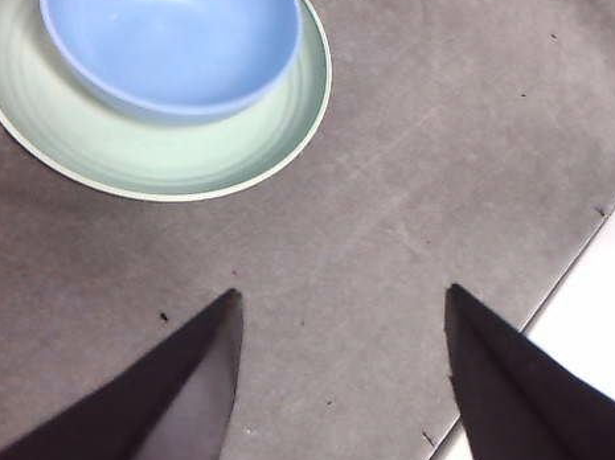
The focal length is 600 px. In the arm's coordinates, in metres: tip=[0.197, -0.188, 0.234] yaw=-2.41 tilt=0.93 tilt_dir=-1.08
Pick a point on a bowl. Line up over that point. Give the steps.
Bowl: pixel (163, 8)
Going straight down, the gripper lands at: (220, 433)
Gap right in the image ~ -0.063 m
Gap up in the image ~ 0.244 m
Image right, in the arm's axes = (cos(yaw), sin(yaw)) = (cos(-2.41), sin(-2.41)) = (-0.744, -0.668)
Image up, in the arm's axes = (-sin(yaw), cos(yaw)) = (0.668, -0.744)
Move = gap right * image right + gap up * image up = -0.063 * (-0.744, -0.668) + 0.244 * (0.668, -0.744) = (0.210, -0.139) m
New position = tip + move = (0.197, -0.188) + (0.210, -0.139) = (0.407, -0.327) m
Length of the move = sqrt(0.210**2 + (-0.139)**2) = 0.252 m
Lined up to begin with (within 0.02 m)? 0.252 >= 0.02, so no
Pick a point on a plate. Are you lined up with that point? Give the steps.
Plate: pixel (111, 152)
Going straight down, the gripper lands at: (220, 433)
Gap right in the image ~ -0.075 m
Gap up in the image ~ 0.138 m
Image right, in the arm's axes = (cos(yaw), sin(yaw)) = (cos(-2.41), sin(-2.41)) = (-0.744, -0.668)
Image up, in the arm's axes = (-sin(yaw), cos(yaw)) = (0.668, -0.744)
Move = gap right * image right + gap up * image up = -0.075 * (-0.744, -0.668) + 0.138 * (0.668, -0.744) = (0.148, -0.053) m
New position = tip + move = (0.197, -0.188) + (0.148, -0.053) = (0.345, -0.241) m
Length of the move = sqrt(0.148**2 + (-0.053)**2) = 0.157 m
Lined up (within 0.02 m)? 0.157 >= 0.02, so no
